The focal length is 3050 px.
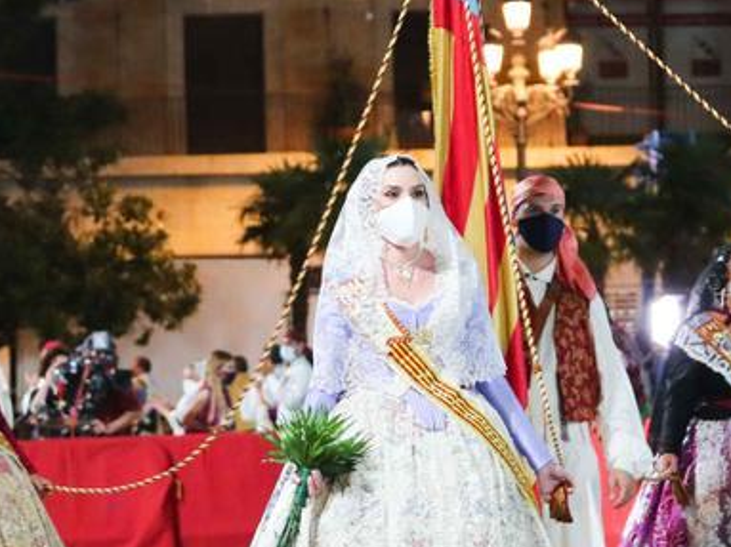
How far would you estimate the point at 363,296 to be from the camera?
28.1 ft

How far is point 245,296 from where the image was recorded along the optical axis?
148ft

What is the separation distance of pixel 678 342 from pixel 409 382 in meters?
2.93

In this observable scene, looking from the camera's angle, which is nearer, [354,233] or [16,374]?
[354,233]

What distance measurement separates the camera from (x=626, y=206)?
3888 cm

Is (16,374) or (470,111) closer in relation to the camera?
(470,111)

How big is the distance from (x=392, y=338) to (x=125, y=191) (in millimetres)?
37278

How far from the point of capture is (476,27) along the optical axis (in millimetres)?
10869

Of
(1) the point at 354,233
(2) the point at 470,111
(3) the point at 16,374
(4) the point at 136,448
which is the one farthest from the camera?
(3) the point at 16,374

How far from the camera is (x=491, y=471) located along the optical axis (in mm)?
8388

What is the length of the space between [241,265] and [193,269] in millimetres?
1968

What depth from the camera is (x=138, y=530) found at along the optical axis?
20.0 metres

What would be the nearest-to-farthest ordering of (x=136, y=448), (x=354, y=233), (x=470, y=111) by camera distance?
(x=354, y=233), (x=470, y=111), (x=136, y=448)

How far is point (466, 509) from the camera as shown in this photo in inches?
327

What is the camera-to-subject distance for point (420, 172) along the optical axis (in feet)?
28.1

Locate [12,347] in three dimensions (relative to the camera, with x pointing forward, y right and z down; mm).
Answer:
(42609, -4926, 1040)

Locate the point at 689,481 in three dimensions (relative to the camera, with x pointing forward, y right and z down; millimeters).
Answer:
(11107, 1185, 759)

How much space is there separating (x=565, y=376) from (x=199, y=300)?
31.1 m

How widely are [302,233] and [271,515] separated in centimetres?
3109

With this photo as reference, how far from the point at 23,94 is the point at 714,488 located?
32.0 meters

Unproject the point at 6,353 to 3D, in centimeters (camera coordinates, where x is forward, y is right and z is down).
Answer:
(4364, -513, 115)

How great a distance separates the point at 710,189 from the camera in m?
39.5

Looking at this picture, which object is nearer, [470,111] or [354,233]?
[354,233]
